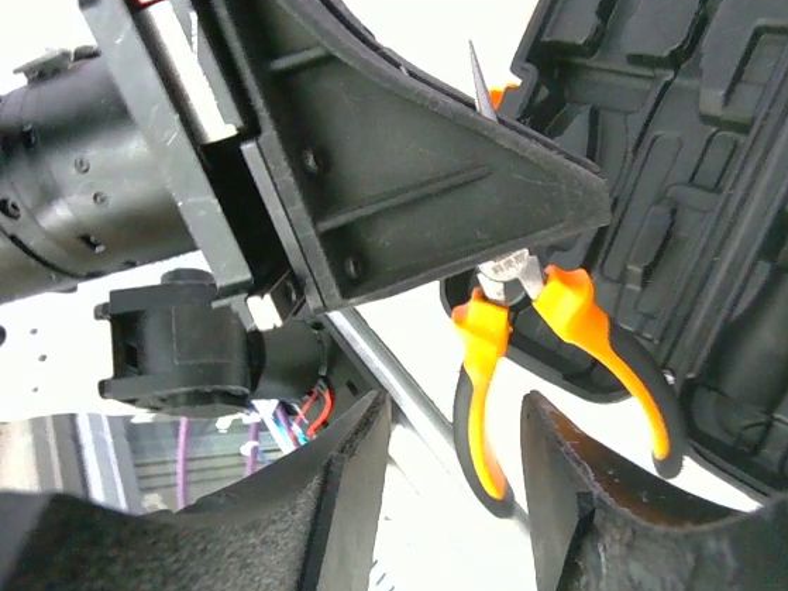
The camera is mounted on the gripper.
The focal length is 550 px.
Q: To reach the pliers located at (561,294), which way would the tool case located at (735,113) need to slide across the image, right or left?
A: Left.
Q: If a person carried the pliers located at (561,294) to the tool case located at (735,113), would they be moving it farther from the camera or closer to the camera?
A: Farther.
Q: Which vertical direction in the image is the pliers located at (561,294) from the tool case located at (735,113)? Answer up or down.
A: Down.
